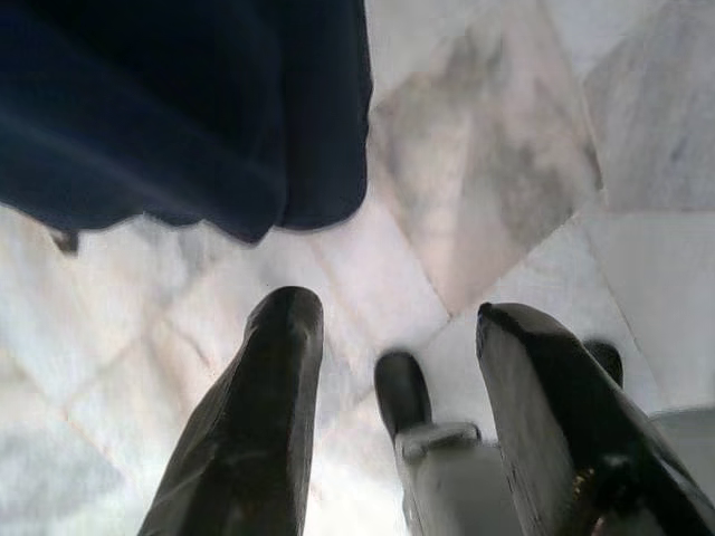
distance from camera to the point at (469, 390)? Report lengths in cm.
64.2 cm from the camera.

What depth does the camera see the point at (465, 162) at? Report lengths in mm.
It's roughly 663 mm from the lens.

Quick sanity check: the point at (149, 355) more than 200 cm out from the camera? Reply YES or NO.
NO.

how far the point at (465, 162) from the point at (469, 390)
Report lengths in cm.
roughly 32.6 cm

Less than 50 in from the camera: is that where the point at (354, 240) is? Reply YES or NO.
YES.

